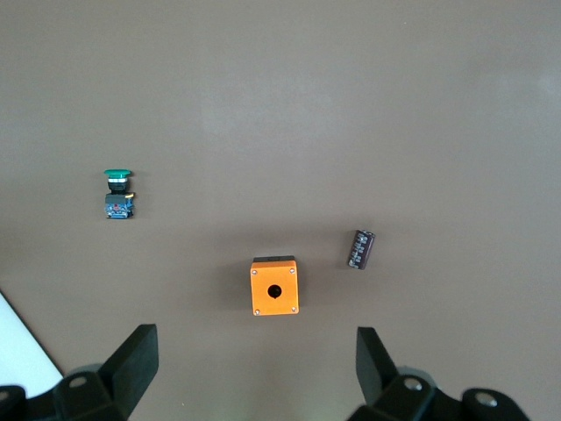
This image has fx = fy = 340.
State the distance between the gripper fingertips and the orange box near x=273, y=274.
1) 14.3 inches
2) 6.7 inches
1
